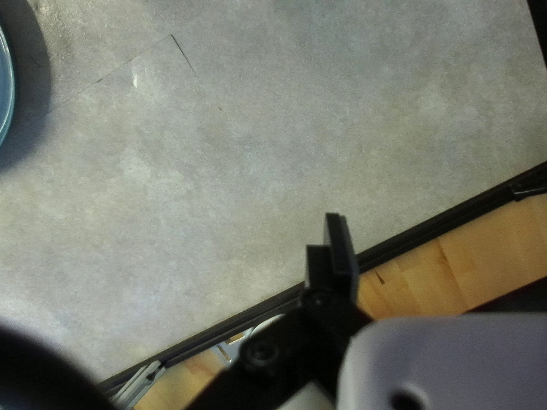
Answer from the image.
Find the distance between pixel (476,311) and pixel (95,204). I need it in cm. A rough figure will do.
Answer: approximately 47 centimetres
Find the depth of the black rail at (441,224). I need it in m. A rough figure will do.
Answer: approximately 0.45 metres
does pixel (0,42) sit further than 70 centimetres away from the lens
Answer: nope
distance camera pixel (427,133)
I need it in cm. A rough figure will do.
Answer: approximately 41 centimetres
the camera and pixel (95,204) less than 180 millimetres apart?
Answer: nope
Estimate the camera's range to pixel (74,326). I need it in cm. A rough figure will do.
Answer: approximately 49 centimetres
